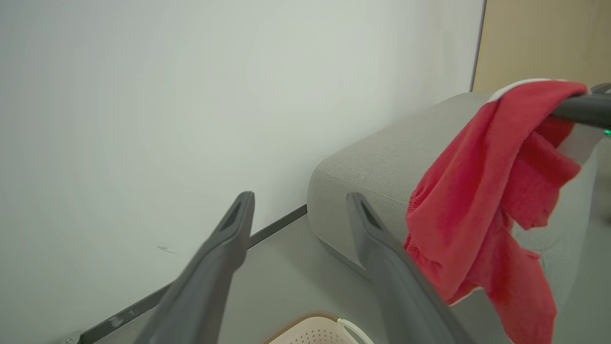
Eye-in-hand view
Input: If I'm looking through this camera, how far away is the spot at x=74, y=180, in meters? A rough figure will do.
Output: It's 0.53 meters away.
Input: In terms of distance to the camera, which is greater: the spot at x=347, y=248 or the spot at x=450, y=23?
Output: The spot at x=450, y=23 is more distant.
Input: Going by depth from the camera, is the spot at x=453, y=124 the nearer one relative to the spot at x=375, y=84?
Output: Yes
Input: Which is closer to where the photo was taken from, the spot at x=558, y=234 or the spot at x=413, y=14?
Output: the spot at x=558, y=234
Input: how far the spot at x=558, y=234 from the spot at x=450, y=23
(Unit: meters) A rough figure will do.
Output: Around 1.44 meters, point to point.
Input: Not the pixel distance, the real one: how far is the spot at x=347, y=248 from the spot at x=413, y=14, in meters? A rough figure will do.
Output: My estimate is 1.15 meters.
